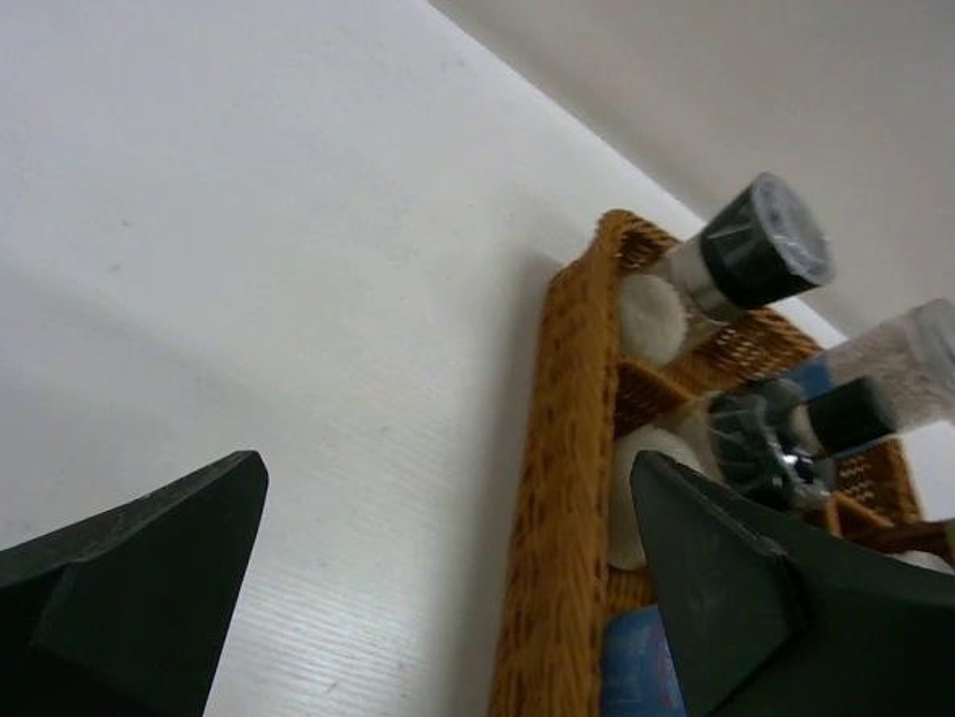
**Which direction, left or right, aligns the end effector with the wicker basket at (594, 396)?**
I'd say right.

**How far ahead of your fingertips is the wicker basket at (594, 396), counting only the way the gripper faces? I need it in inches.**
4.0 inches more.

